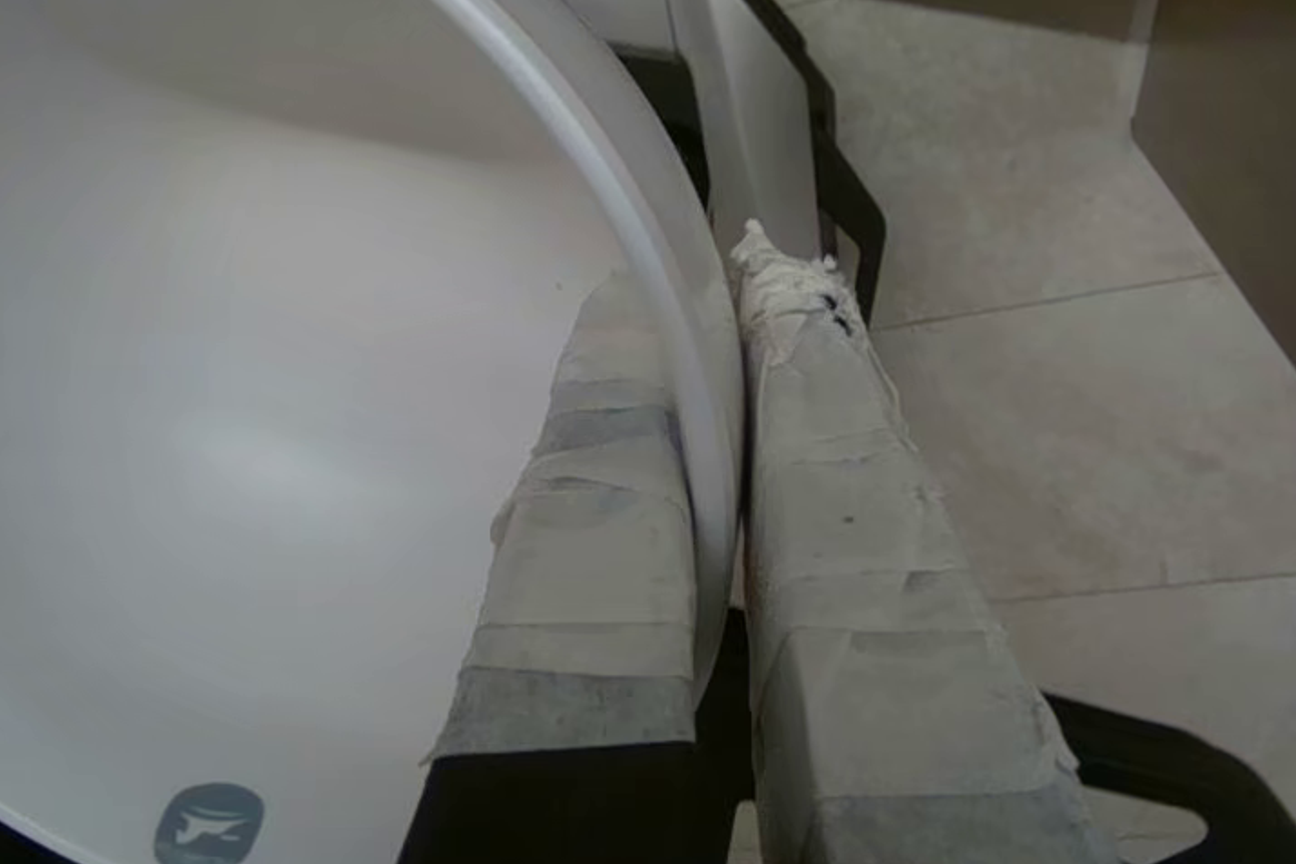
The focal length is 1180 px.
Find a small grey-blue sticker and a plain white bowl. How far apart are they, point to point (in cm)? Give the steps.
Small grey-blue sticker: at (207, 832), depth ≈ 16.0 cm
Plain white bowl: at (142, 169), depth ≈ 16.3 cm
Gap in the image plane ≈ 9.2 cm
Depth gap = 16.3 - 16.0 = 0.3 cm
Total distance = √(gap in the image plane² + depth gap²) = √(9.2² + 0.3²) = 9.2 cm
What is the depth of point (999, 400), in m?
1.213
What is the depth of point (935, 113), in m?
1.122
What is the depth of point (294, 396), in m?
0.177
